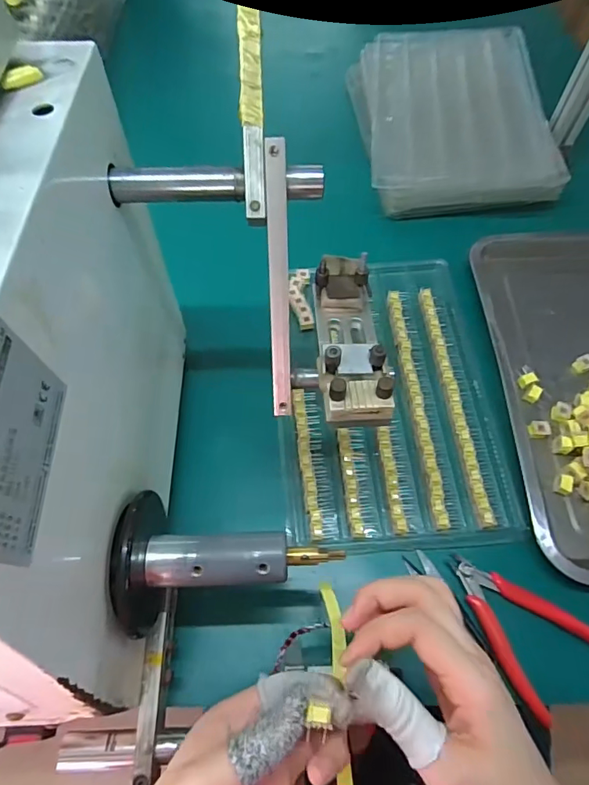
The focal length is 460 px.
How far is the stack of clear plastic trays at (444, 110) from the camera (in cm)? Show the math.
Endpoints: (356, 118), (547, 120)
Actual size: about 26.3 cm
Size in the image = sqrt((547 - 356)^2 + (120 - 118)^2) = 191 px
Distance from the camera = focal length * actual size / size in the image = 460 * 26.3 / 191 = 63.3 cm
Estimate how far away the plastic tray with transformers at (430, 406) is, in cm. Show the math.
Endpoints: (401, 263), (401, 547)
Actual size: about 29.1 cm
Size in the image = 547 - 263 = 284 px
Distance from the camera = focal length * actual size / size in the image = 460 * 29.1 / 284 = 47.1 cm
